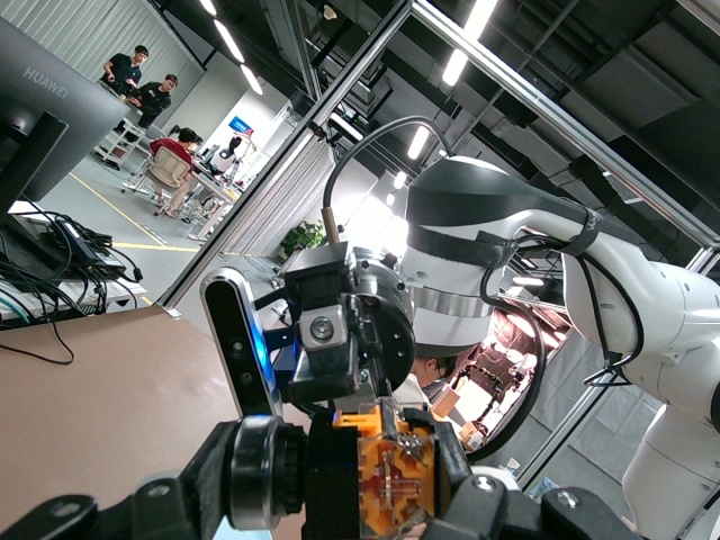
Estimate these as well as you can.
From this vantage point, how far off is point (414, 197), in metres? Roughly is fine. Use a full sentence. The range from the camera to point (414, 197) is 0.38 metres.
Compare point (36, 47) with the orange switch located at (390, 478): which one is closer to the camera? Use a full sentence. For point (36, 47) versus the orange switch located at (390, 478), closer to the camera is the orange switch located at (390, 478).
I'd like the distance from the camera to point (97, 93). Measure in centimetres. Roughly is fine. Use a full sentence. Point (97, 93) lies at roughly 88 centimetres from the camera.
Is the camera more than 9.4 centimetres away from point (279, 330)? Yes
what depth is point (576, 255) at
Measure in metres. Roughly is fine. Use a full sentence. Point (576, 255) appears at a camera distance of 0.43 metres.
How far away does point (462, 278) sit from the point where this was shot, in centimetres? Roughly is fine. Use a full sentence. Along the camera's viewing axis, point (462, 278) is 38 centimetres out.
